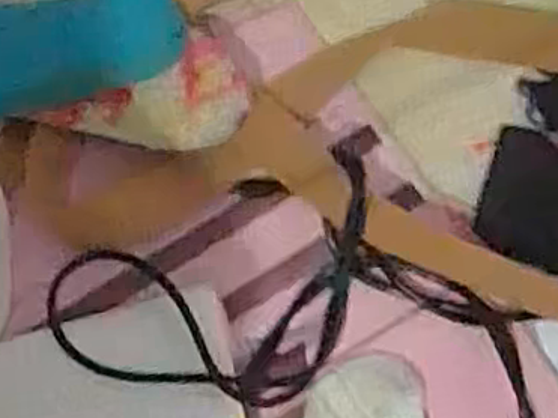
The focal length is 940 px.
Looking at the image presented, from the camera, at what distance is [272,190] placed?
55.3 cm

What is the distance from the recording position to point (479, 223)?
562 millimetres

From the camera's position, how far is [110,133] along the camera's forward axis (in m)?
0.528

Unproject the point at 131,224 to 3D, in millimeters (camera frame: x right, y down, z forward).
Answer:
(-87, 9, 549)

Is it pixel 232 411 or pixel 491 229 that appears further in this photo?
pixel 491 229

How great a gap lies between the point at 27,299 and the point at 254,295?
0.429 feet

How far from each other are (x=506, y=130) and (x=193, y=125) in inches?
7.65

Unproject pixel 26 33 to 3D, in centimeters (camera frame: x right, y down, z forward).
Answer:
(-14.9, -10.3, 54.2)

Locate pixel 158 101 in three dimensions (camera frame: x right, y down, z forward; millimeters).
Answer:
(-67, -60, 520)

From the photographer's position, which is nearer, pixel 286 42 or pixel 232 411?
pixel 232 411

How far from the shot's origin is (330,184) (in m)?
0.551

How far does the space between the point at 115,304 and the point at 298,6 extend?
21.2 centimetres

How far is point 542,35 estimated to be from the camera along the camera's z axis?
58.0cm

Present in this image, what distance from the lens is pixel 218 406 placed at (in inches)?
20.07

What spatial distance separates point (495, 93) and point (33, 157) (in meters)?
0.282

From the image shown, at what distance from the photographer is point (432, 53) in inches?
23.04

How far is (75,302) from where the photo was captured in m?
0.536

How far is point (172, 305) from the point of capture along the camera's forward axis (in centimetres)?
52.7

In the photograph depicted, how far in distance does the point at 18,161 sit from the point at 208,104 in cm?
11.8

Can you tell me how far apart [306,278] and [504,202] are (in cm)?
12.7

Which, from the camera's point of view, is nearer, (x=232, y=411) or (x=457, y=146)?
(x=232, y=411)
